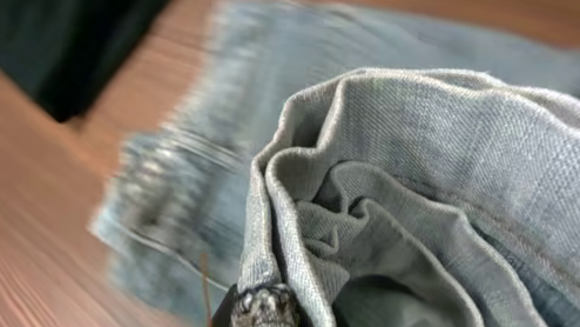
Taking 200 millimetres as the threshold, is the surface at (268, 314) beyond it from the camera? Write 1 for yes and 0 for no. 0
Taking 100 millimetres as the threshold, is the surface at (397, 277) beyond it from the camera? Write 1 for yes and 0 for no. 1
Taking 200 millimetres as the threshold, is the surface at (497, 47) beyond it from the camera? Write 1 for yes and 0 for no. 1
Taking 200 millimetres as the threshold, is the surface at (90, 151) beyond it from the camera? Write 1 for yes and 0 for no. 1
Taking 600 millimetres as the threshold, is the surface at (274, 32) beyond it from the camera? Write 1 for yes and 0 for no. 0
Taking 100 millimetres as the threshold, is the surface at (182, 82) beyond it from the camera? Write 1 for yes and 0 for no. 1
